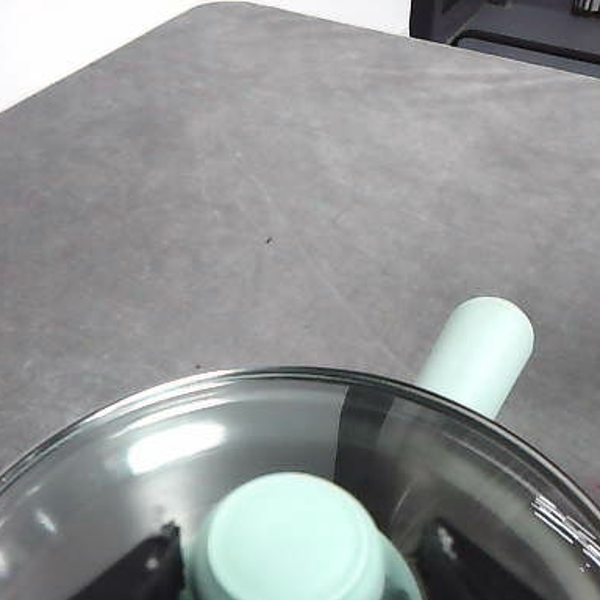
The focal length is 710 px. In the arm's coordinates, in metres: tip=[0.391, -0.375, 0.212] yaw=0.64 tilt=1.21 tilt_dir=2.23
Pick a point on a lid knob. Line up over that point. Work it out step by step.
Lid knob: at (289, 549)
Spot straight below the gripper: (309, 544)
Gap right in the picture ≈ -0.002 m
Gap up in the picture ≈ -0.007 m
Picture right, in the arm's axes = (cos(yaw), sin(yaw)) = (cos(0.64), sin(0.64)) = (0.802, 0.597)
Picture up, in the arm's axes = (-sin(yaw), cos(yaw)) = (-0.597, 0.802)
Move = gap right × picture right + gap up × picture up = -0.002 × (0.802, 0.597) + (-0.007) × (-0.597, 0.802) = (0.003, -0.007) m
Goal = tip + move = (0.391, -0.375) + (0.003, -0.007) = (0.394, -0.382) m
Distance to move = √(0.003² + (-0.007)²) = 0.008 m
Lined up already (within 0.02 m)? 0.008 < 0.02, so yes
